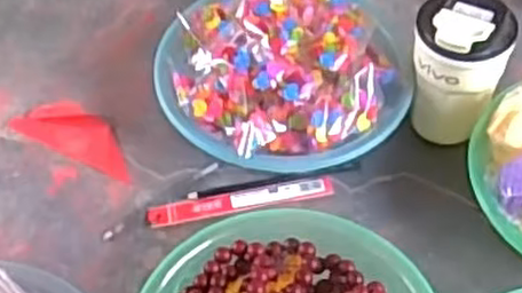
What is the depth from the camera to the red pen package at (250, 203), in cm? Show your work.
Edge pixels: (145, 219), (332, 186)
Actual span parallel to the image plane ≈ 17.8 cm
Span in pixels = √((332 − 145)² + (219 − 186)²) = 190 px
Focal length ≈ 810 px
Distance from the camera = focal length × actual span / span in pixels = 810 × 17.8 / 190 = 75.9 cm
